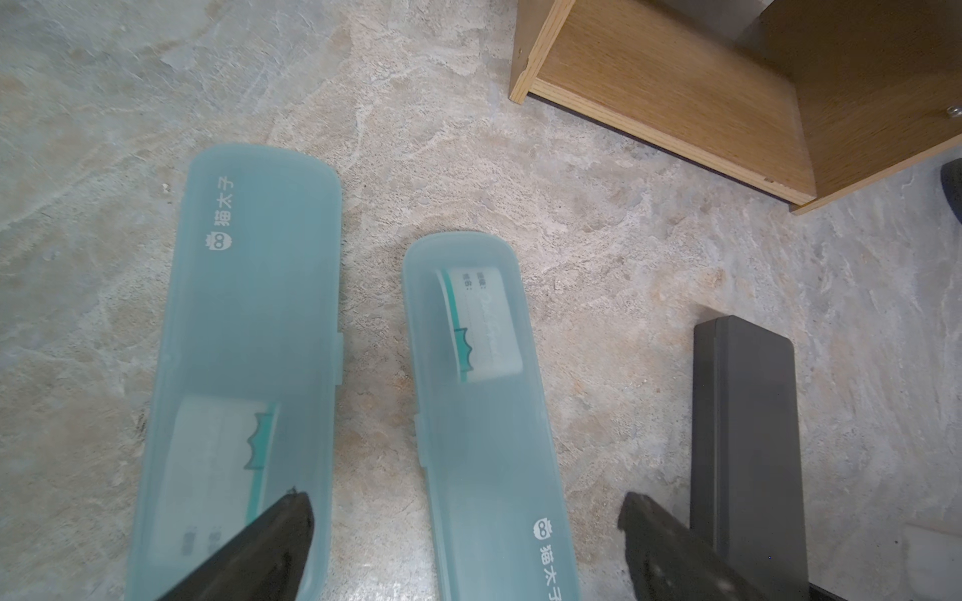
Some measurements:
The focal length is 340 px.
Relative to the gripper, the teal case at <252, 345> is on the left.
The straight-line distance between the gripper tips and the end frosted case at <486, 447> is 85 mm.
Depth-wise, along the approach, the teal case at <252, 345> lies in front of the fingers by 72 mm.
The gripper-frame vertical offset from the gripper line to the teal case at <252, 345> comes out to 5 mm up.
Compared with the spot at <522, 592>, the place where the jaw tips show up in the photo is higher.
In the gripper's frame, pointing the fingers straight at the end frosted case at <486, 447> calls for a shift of 9 mm right and 52 mm down.
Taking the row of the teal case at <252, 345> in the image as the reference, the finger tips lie below it.
